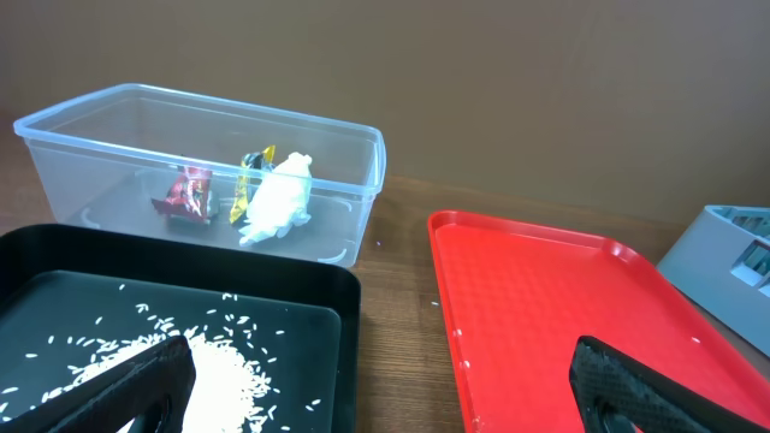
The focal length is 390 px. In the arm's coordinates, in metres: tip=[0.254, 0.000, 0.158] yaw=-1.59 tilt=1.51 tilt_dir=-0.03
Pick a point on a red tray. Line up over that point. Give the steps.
Red tray: pixel (544, 286)
Where the gripper would land: below the image
Gap right in the image ≈ 0.216 m
Gap up in the image ≈ 0.277 m
Image right, in the arm's axes = (cos(yaw), sin(yaw)) = (cos(-1.59), sin(-1.59)) = (-0.019, -1.000)
Image up, in the arm's axes = (-sin(yaw), cos(yaw)) = (1.000, -0.019)
Move = gap right × image right + gap up × image up = 0.216 × (-0.019, -1.000) + 0.277 × (1.000, -0.019) = (0.273, -0.221) m
New position = tip + move = (0.254, 0.000) + (0.273, -0.221) = (0.527, -0.221) m
Length of the move = √(0.273² + (-0.221)²) = 0.351 m
Already lined up (within 0.02 m)? 0.351 ≥ 0.02, so no
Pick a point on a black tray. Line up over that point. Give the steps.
Black tray: pixel (67, 265)
Where the gripper would land: below the image
Gap right in the image ≈ -0.233 m
Gap up in the image ≈ 0.190 m
Image right, in the arm's axes = (cos(yaw), sin(yaw)) = (cos(-1.59), sin(-1.59)) = (-0.019, -1.000)
Image up, in the arm's axes = (-sin(yaw), cos(yaw)) = (1.000, -0.019)
Move = gap right × image right + gap up × image up = -0.233 × (-0.019, -1.000) + 0.190 × (1.000, -0.019) = (0.194, 0.229) m
New position = tip + move = (0.254, 0.000) + (0.194, 0.229) = (0.448, 0.229) m
Length of the move = √(0.194² + 0.229²) = 0.300 m
Already lined up (within 0.02 m)? 0.300 ≥ 0.02, so no
